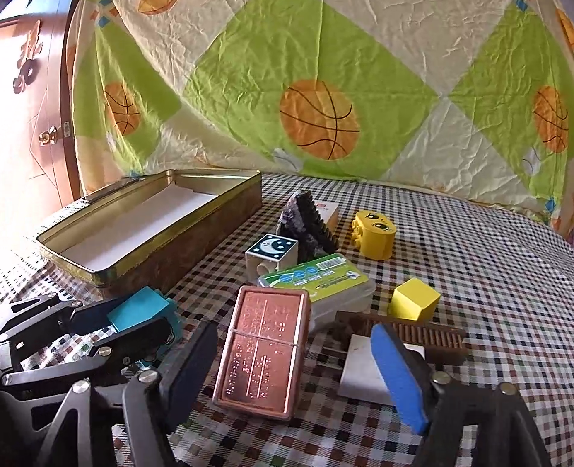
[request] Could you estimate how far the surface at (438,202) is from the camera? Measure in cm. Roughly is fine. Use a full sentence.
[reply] Seen from the camera, the surface at (438,202) lies at a depth of 42 centimetres.
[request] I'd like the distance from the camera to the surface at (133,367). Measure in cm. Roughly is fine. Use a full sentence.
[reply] The surface at (133,367) lies at roughly 13 centimetres from the camera.
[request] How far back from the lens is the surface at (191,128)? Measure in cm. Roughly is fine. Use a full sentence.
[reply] Seen from the camera, the surface at (191,128) lies at a depth of 53 centimetres.
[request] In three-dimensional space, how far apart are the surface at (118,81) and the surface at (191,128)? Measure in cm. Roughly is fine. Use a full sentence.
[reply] As the crow flies, the surface at (118,81) to the surface at (191,128) is 28 centimetres.
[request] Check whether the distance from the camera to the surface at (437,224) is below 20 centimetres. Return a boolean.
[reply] false
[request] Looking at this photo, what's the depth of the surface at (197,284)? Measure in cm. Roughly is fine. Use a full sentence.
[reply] In camera coordinates, the surface at (197,284) has a depth of 21 centimetres.
